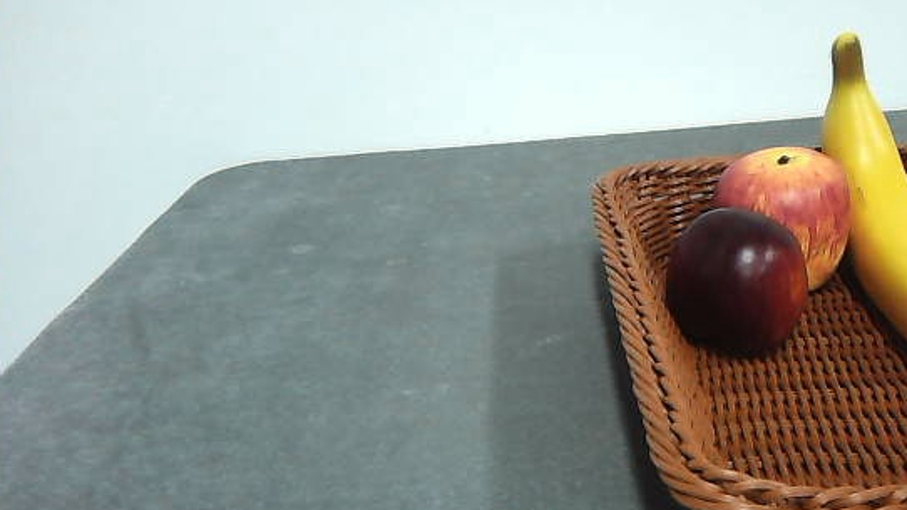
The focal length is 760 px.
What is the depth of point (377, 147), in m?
0.70
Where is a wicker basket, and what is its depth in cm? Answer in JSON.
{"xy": [845, 465], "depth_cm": 29.1}
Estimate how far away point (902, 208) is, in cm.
36.8
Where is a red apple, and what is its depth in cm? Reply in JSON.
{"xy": [794, 184], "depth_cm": 36.6}
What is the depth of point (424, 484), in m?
0.31
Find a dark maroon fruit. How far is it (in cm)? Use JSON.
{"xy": [738, 265], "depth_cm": 32.7}
